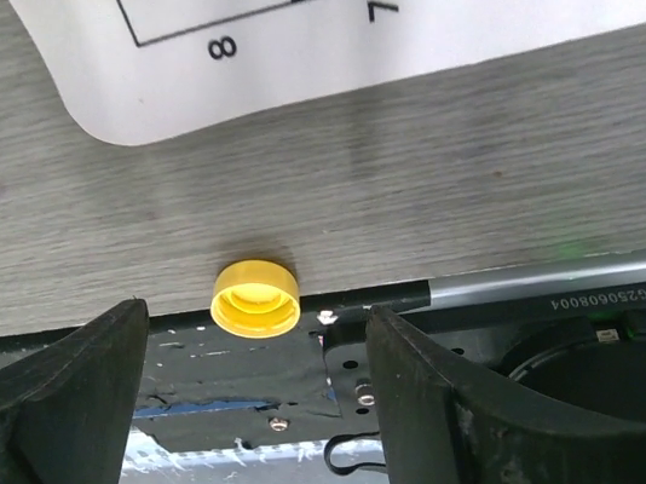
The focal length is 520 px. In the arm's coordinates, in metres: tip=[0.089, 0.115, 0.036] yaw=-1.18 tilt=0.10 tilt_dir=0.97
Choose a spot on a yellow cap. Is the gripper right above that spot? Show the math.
Yellow cap: pixel (255, 301)
Where the gripper would land: (260, 241)
Gap right in the image ≈ -0.002 m
Gap up in the image ≈ -0.029 m
Image right, in the arm's axes = (cos(yaw), sin(yaw)) = (cos(-1.18), sin(-1.18)) = (0.381, -0.925)
Image up, in the arm's axes = (-sin(yaw), cos(yaw)) = (0.925, 0.381)
Move = gap right × image right + gap up × image up = -0.002 × (0.381, -0.925) + (-0.029) × (0.925, 0.381) = (-0.028, -0.009) m
New position = tip + move = (0.089, 0.115) + (-0.028, -0.009) = (0.061, 0.106) m
Distance to move = √((-0.028)² + (-0.009)²) = 0.029 m
Lined up (within 0.02 m)? 0.029 ≥ 0.02, so no
